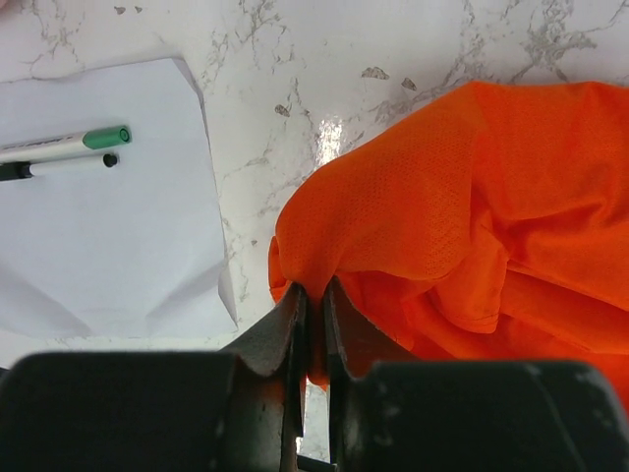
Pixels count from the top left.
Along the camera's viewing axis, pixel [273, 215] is 26.9 cm out.
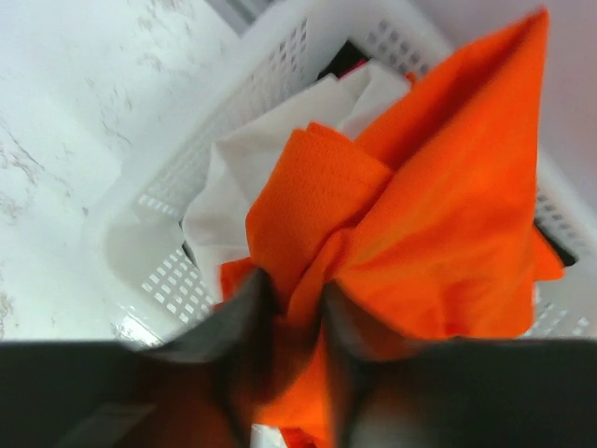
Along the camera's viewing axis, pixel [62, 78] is 29.7 cm out.
